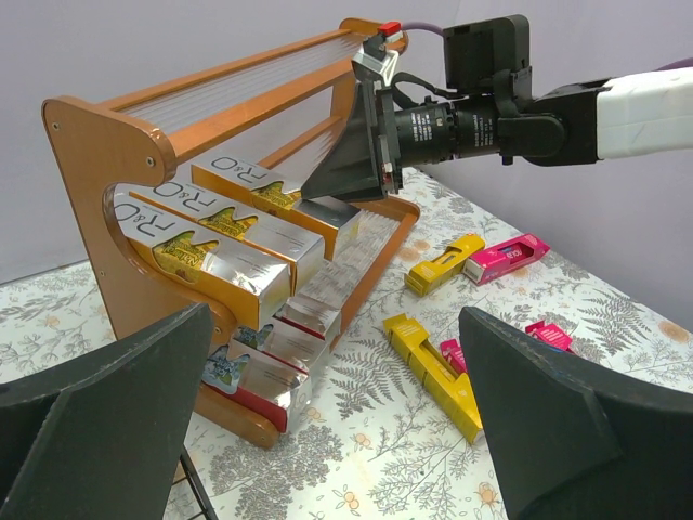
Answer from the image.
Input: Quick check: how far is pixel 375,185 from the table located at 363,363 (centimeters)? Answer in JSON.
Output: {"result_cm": 23.0}
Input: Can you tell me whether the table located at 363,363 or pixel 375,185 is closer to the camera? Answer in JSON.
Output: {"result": "pixel 375,185"}
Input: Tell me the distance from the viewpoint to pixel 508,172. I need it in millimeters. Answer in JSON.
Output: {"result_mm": 830}
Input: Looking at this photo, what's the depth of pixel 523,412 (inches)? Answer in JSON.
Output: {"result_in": 3.9}
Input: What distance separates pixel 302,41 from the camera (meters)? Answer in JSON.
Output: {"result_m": 0.548}
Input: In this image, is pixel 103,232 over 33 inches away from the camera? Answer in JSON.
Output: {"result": false}
